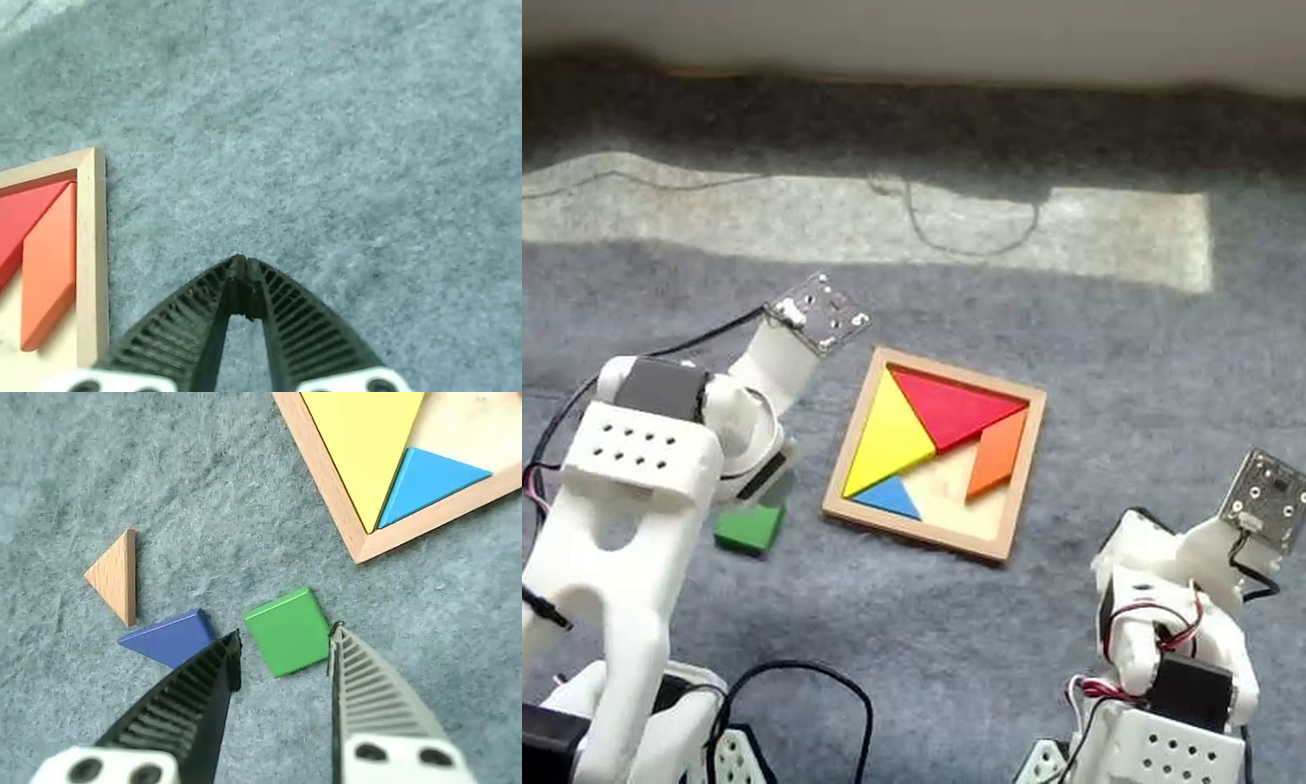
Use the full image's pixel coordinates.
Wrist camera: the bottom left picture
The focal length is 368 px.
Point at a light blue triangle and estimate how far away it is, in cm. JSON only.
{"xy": [428, 478], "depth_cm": 15.0}
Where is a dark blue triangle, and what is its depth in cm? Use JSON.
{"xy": [167, 638], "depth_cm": 18.4}
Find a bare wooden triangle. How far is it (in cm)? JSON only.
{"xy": [115, 575], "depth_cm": 17.8}
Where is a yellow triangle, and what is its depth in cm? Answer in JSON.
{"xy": [367, 434], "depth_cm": 14.7}
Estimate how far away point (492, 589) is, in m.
0.164
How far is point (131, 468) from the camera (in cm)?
17.2
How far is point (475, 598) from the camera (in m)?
0.166
